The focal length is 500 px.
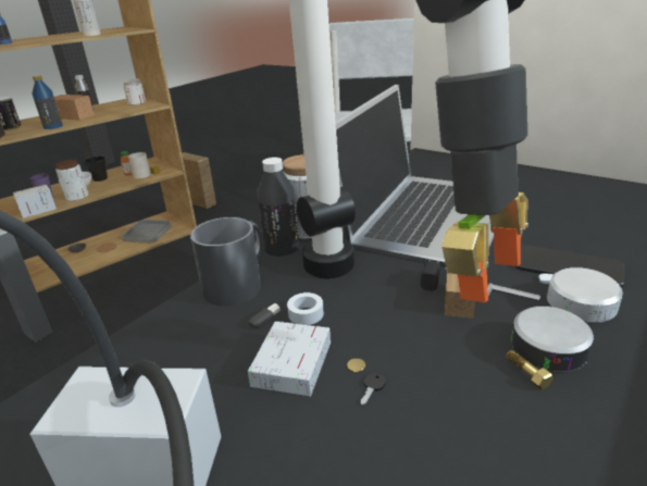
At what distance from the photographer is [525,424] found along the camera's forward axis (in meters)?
0.502

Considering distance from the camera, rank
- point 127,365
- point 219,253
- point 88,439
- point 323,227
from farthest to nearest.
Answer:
point 323,227
point 219,253
point 127,365
point 88,439

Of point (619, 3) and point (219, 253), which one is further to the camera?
point (619, 3)

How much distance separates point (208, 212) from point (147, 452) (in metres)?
2.213

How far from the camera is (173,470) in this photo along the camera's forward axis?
0.320 meters

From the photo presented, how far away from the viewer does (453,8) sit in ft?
1.186

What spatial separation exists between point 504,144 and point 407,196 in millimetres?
594

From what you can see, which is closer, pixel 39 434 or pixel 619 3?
pixel 39 434

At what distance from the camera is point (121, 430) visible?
40.4 cm

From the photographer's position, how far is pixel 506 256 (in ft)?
1.597

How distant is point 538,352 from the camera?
0.557 m

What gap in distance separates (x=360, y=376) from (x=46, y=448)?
0.318m

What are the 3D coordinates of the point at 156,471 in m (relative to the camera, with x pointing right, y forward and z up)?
(-0.141, 0.418, -0.193)

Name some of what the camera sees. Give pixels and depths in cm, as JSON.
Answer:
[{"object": "box", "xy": [290, 358], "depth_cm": 57.2}, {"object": "plug", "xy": [430, 275], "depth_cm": 70.2}, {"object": "can", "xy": [585, 294], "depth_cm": 63.0}]

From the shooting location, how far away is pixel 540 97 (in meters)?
1.048

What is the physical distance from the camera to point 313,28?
0.611 metres

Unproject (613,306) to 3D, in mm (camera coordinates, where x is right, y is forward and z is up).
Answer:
(363, 621, -79)

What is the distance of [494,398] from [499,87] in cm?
33.1
